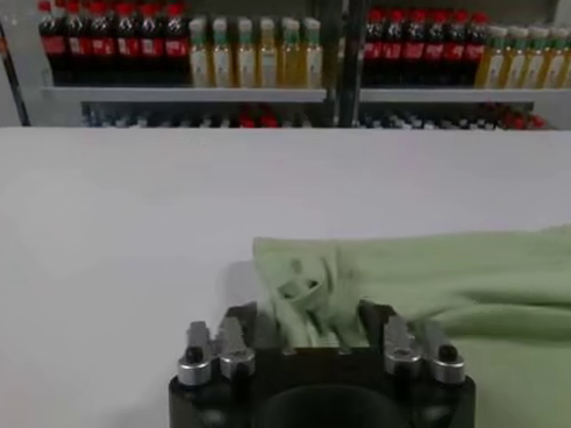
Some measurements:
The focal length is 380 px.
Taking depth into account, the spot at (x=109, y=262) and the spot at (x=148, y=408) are 13.6 centimeters apart.
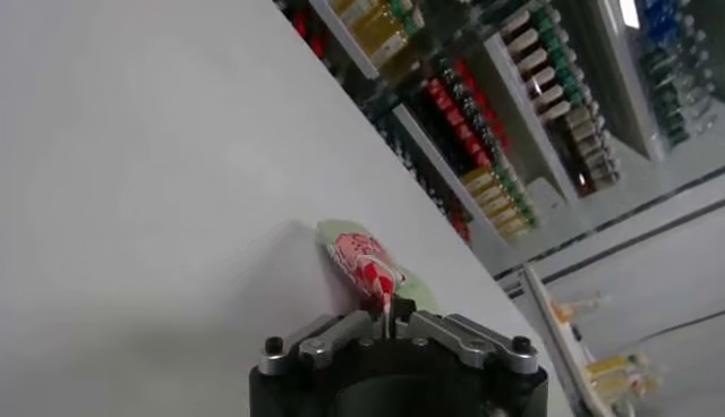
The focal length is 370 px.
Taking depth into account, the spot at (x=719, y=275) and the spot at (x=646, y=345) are 79.6 centimeters apart.
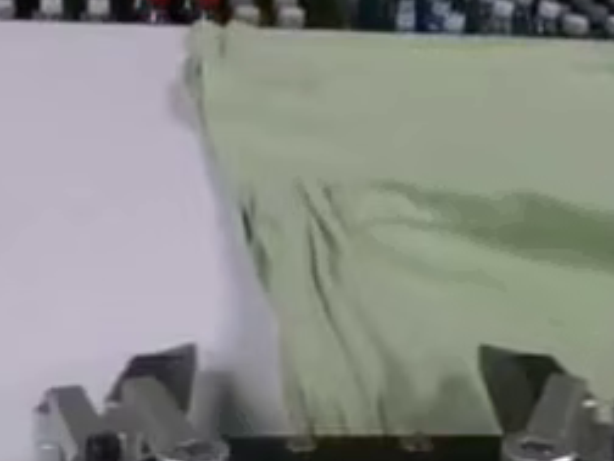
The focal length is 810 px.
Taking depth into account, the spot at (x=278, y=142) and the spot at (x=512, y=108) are 14.2 centimeters apart.
